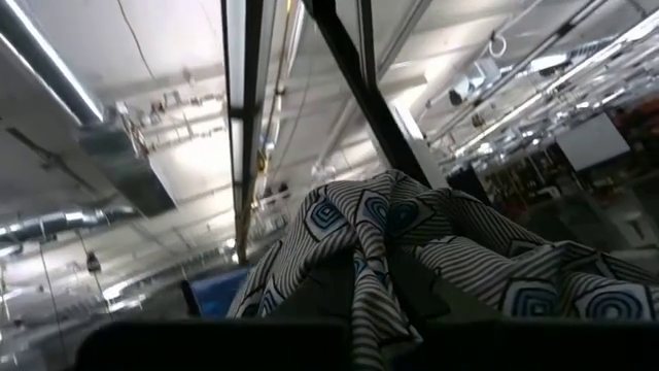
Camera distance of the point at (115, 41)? 81.7 inches
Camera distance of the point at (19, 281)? 152.5 inches
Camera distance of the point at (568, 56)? 170.2 inches
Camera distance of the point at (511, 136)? 201.7 inches
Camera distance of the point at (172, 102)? 108.0 inches
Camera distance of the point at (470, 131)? 209.5 inches
